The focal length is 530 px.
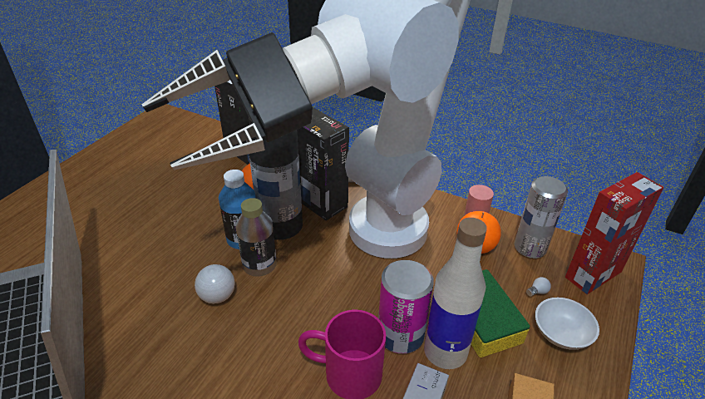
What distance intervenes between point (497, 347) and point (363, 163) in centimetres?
32.2

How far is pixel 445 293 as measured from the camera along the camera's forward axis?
2.051 feet

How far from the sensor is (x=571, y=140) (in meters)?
2.69

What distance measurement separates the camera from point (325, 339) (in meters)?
0.64

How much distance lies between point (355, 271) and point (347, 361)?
23.4cm

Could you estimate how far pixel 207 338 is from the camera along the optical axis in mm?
738

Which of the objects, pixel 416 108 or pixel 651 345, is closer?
pixel 416 108

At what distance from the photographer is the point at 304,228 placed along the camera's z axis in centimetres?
91.4

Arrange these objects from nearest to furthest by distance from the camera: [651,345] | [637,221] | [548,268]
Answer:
[637,221], [548,268], [651,345]

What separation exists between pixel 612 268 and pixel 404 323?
14.02 inches

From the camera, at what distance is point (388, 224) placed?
848mm

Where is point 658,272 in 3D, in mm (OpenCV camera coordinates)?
(1155, 275, 2009)

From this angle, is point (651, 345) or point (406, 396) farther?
point (651, 345)

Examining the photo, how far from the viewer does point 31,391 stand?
2.163ft

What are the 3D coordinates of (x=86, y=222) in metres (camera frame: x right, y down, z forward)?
(-0.458, 0.039, 0.917)

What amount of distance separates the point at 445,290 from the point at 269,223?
29.3 cm

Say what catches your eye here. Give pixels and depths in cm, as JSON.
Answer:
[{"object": "bottle", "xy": [457, 298], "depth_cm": 61.9}, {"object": "can", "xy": [540, 216], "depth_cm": 80.7}, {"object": "box", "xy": [613, 231], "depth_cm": 72.9}]

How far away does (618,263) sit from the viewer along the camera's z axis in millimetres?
809
